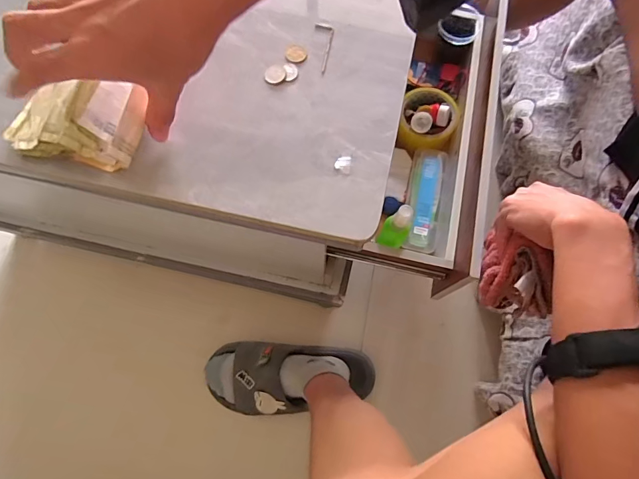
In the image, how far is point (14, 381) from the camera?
1080 mm

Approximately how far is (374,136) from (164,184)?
182 mm

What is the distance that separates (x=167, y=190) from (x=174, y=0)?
0.461ft

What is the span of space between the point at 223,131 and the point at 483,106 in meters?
0.377

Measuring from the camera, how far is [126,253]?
0.693 meters

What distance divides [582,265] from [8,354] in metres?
1.359

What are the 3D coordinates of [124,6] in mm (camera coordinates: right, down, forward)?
(-116, -140, 239)

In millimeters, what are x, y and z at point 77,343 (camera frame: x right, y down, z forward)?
(-706, 306, 1174)

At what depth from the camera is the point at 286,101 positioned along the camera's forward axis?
35.2 cm

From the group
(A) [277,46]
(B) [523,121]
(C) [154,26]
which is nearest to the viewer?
(C) [154,26]

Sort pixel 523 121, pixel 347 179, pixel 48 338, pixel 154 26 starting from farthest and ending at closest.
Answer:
1. pixel 48 338
2. pixel 523 121
3. pixel 347 179
4. pixel 154 26

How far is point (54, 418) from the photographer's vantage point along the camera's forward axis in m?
1.075

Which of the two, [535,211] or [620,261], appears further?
[535,211]

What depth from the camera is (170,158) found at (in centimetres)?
33.6

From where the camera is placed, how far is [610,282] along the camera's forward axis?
10.14 inches

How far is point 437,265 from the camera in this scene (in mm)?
494

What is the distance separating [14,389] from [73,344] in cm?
16.3

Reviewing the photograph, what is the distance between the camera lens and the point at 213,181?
0.329 metres

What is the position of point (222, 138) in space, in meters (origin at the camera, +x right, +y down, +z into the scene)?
(-0.083, -0.087, 0.342)

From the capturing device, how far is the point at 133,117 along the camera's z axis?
1.002 feet

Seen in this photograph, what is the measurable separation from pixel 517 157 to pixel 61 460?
1.254m

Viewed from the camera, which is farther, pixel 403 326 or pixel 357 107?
pixel 403 326
